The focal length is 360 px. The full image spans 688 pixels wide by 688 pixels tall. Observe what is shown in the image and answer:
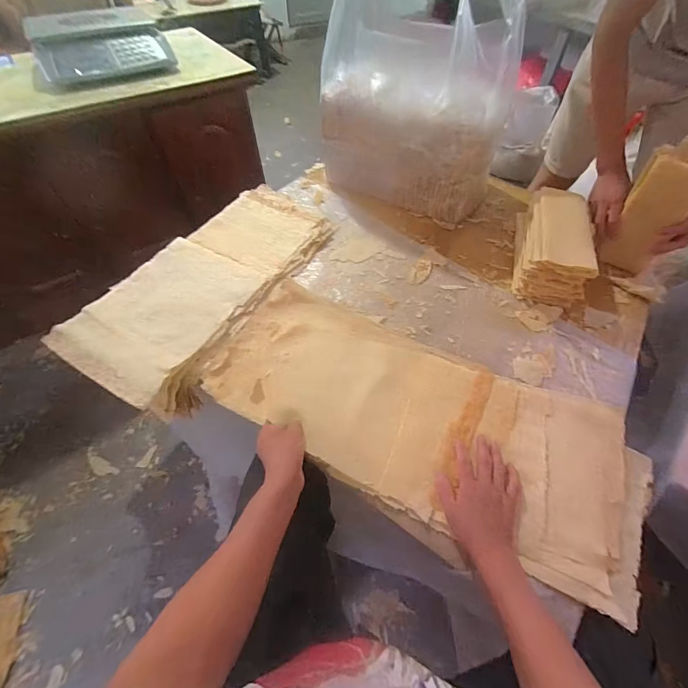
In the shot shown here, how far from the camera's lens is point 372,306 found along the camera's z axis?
0.778m

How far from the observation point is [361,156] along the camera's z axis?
35.61 inches

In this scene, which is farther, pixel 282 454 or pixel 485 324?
pixel 485 324

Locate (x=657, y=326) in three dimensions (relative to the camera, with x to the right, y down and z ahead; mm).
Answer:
(1089, -63, 1175)

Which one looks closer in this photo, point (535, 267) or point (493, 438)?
point (493, 438)

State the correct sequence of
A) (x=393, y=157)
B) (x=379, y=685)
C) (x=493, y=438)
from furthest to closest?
1. (x=393, y=157)
2. (x=493, y=438)
3. (x=379, y=685)

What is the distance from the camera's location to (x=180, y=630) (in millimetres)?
352

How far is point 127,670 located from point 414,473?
38.5 cm

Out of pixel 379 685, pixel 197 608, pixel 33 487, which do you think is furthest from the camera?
pixel 33 487

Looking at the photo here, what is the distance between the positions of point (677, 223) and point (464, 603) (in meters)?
0.874

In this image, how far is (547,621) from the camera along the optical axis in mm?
396

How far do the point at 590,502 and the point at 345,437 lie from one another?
1.286 feet

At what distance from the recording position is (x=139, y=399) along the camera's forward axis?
2.203ft

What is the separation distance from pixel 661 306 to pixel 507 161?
81.3 centimetres

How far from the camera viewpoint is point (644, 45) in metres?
0.692

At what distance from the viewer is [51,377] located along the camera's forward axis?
53.38 inches

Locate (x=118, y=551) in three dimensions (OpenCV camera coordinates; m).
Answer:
(-0.560, 0.512, 0.983)

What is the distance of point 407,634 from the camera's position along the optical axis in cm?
77.8

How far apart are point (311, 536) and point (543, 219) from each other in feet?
2.592

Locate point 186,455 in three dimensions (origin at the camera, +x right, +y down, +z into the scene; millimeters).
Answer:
(-450, 314, 1096)

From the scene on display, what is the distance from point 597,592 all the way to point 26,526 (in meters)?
1.287

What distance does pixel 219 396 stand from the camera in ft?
2.143

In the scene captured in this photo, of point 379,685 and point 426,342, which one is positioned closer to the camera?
point 379,685
